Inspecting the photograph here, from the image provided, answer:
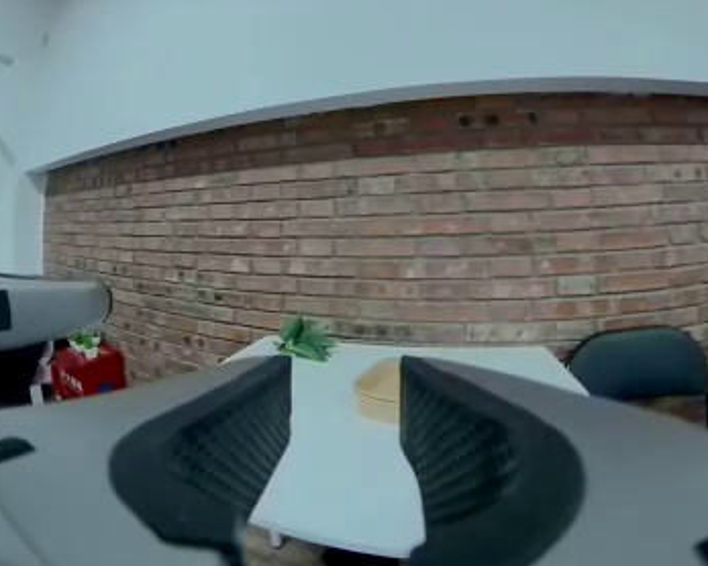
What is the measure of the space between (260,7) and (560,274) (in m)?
1.179

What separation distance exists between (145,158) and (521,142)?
1.369 m

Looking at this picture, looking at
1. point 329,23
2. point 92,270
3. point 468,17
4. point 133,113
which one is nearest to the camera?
point 468,17

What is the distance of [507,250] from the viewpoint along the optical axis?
2.487ft

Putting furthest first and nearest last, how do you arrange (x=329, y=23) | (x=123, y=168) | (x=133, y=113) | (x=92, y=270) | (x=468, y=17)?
1. (x=92, y=270)
2. (x=123, y=168)
3. (x=133, y=113)
4. (x=329, y=23)
5. (x=468, y=17)

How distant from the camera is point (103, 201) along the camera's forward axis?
1.149m

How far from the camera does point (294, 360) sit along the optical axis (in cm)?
77.7

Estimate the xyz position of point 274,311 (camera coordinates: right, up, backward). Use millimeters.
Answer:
(-247, -94, -959)

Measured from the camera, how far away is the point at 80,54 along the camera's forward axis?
94.2 cm

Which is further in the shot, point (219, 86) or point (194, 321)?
point (194, 321)

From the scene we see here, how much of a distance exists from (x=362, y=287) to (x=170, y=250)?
0.742 m

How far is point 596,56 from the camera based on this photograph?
494 millimetres

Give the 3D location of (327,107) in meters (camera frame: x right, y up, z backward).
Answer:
(-0.072, 0.475, -0.742)

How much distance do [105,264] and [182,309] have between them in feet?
1.764

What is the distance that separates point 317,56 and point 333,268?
0.599 m

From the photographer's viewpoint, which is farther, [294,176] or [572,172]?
[294,176]

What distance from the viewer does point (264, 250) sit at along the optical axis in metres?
0.941

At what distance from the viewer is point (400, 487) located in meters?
0.373

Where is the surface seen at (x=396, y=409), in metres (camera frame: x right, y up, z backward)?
(0.068, -0.204, -0.496)

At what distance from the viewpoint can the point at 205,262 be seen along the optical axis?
39.77 inches

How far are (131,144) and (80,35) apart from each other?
959 millimetres

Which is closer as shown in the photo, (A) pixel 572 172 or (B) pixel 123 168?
(A) pixel 572 172

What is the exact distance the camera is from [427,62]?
603 mm
